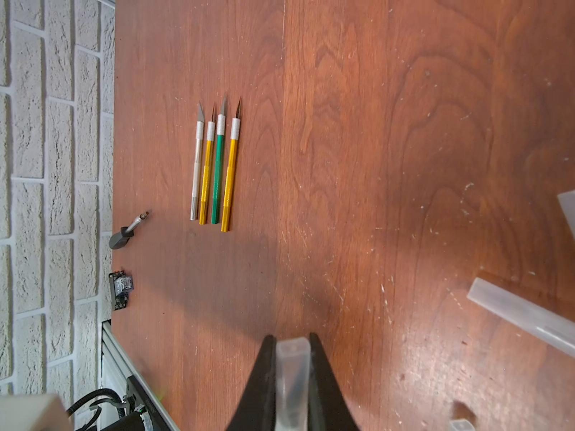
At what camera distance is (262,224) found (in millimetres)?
230

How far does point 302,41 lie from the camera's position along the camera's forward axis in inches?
7.69

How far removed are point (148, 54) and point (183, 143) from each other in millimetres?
201

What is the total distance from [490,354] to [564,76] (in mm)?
125

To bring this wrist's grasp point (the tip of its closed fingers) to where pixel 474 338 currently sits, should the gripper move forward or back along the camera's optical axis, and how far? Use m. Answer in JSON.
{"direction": "forward", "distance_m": 0.030}

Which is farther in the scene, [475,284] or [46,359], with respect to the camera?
[46,359]

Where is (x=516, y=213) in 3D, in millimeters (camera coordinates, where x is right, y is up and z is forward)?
(110, 1, 114)

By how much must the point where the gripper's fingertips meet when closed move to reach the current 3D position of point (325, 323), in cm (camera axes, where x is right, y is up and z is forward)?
(2.6, -2.8, 9.0)

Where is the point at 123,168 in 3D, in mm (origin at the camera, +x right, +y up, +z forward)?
(-331, 88, 496)

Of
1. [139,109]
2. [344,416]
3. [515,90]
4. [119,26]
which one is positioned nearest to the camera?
[344,416]

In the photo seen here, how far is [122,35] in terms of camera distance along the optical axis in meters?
0.49

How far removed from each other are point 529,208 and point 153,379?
1.687 feet

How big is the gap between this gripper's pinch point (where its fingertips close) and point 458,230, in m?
0.10

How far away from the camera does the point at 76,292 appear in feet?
1.87

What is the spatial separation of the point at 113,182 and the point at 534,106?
26.04 inches

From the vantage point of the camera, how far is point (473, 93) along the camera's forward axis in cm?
12.3

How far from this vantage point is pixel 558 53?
0.339 ft

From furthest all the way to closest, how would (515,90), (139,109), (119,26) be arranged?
(119,26) > (139,109) > (515,90)

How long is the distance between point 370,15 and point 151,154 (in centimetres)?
37.2

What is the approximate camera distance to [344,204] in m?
0.17

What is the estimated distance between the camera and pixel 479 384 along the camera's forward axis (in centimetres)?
12.5

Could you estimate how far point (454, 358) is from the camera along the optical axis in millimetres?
132

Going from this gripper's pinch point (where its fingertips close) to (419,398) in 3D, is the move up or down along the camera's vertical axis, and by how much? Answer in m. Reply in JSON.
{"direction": "down", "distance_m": 0.052}

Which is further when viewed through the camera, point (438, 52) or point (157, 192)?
point (157, 192)

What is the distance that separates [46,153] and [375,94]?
2.173ft

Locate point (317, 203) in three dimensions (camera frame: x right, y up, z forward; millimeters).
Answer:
(23, 9, 188)

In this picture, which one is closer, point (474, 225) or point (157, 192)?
point (474, 225)
